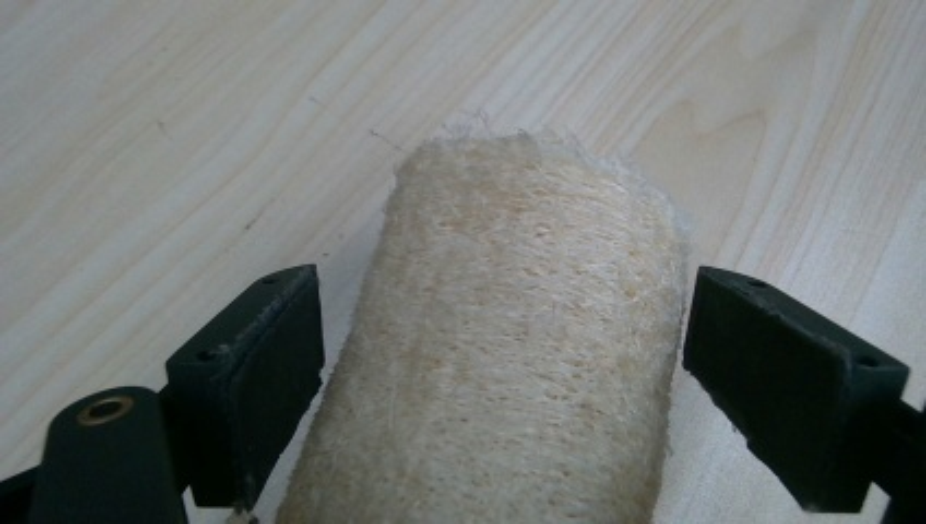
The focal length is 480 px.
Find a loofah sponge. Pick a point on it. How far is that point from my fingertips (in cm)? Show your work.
Where the fingertips would meet: at (503, 293), depth ≈ 11.4 cm
Loofah sponge: at (490, 422), depth ≈ 6.5 cm
Ahead = object depth - fingertip depth = 6.5 - 11.4 = -4.9 cm
Right of the fingertips ≈ -0.6 cm
Down from the fingertips ≈ 1.5 cm
Total distance = sqrt(ahead^2 + right^2 + down^2) = sqrt((-4.9)^2 + (-0.6)^2 + 1.5^2) = 5.2 cm
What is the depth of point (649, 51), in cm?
16.3
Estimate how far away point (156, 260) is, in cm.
14.2
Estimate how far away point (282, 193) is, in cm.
14.8
